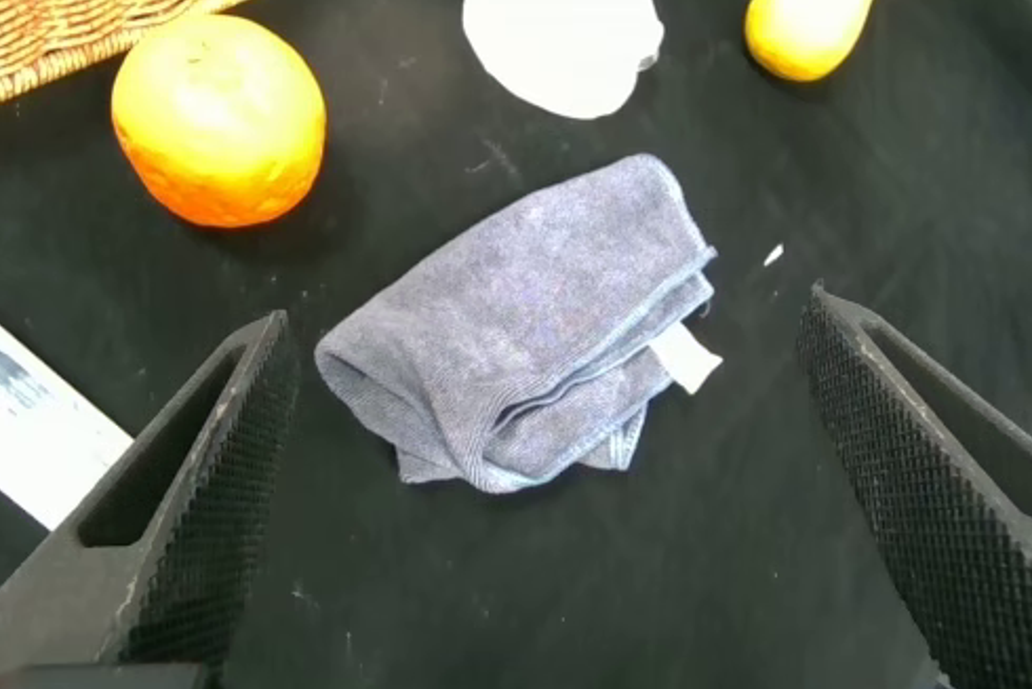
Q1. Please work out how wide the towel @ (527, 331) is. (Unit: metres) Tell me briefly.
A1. Measured across, the towel @ (527, 331) comes to 0.120 metres.

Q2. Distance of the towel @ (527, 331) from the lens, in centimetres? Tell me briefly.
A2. The towel @ (527, 331) sits 28.2 centimetres from the camera.

